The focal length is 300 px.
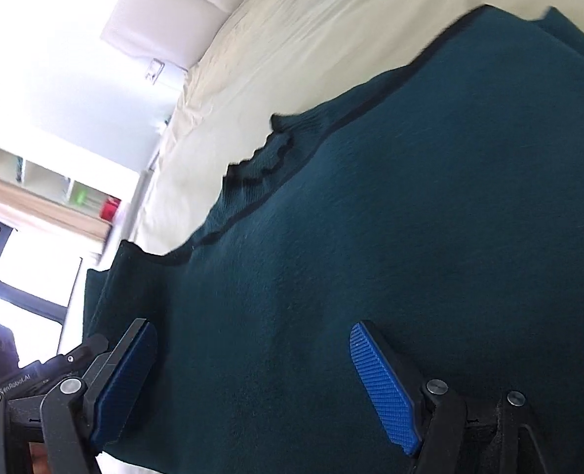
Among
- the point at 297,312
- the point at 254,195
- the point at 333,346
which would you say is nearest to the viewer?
the point at 333,346

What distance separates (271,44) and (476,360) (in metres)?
0.436

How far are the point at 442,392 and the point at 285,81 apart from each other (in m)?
0.289

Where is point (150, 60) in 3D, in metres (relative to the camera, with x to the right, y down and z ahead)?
(-0.757, -1.004, 1.377)

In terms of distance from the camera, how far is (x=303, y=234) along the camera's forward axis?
0.162 metres

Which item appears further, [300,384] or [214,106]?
[214,106]

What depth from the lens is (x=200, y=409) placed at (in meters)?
0.181

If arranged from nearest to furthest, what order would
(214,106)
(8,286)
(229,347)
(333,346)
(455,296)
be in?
(455,296) < (333,346) < (229,347) < (214,106) < (8,286)

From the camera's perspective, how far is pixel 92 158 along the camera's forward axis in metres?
1.512

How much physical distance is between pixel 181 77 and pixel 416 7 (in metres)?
1.650

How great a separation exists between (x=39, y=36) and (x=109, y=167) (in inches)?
39.42

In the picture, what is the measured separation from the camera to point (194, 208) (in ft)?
1.081

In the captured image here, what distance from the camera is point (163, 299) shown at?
273 millimetres

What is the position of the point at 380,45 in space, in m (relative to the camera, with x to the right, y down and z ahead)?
(0.068, -0.137, 0.183)

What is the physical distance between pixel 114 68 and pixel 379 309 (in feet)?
6.231

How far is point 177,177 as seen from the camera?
1.550ft

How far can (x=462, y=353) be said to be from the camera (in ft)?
0.281

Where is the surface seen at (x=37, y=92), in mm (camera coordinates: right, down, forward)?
(-1478, -899, 1197)

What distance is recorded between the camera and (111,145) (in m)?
1.554

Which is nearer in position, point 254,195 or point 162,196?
point 254,195

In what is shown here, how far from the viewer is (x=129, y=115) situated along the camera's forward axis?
1611mm

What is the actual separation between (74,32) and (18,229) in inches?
57.27

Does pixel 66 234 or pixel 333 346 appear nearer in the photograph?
pixel 333 346
